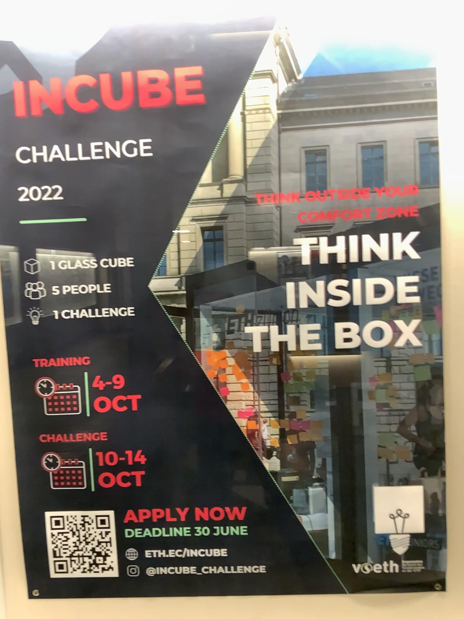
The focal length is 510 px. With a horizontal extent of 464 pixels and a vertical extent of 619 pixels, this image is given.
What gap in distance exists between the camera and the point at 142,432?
1017mm

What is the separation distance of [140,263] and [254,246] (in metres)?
0.22

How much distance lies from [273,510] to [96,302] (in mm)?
539

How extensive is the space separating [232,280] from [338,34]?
491mm

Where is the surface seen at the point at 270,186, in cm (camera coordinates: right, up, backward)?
(7, 22, -96)

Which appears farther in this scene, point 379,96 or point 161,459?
point 161,459

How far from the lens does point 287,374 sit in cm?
99

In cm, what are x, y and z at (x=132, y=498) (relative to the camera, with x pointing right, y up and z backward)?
(-20, -39, -102)

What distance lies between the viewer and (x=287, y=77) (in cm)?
94

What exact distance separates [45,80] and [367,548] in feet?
3.62

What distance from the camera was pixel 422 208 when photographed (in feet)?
3.15

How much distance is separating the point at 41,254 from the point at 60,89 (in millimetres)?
316

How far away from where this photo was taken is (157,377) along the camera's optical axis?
101 cm

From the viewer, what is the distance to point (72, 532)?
40.8 inches

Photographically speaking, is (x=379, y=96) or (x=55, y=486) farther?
(x=55, y=486)

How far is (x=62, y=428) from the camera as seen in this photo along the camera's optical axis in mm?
1019

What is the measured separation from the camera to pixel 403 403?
0.98 meters

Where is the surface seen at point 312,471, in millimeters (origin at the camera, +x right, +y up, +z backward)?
(159, -332, -1003)

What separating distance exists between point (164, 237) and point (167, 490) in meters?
0.50

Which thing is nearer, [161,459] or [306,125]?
[306,125]

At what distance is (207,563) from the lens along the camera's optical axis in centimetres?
103
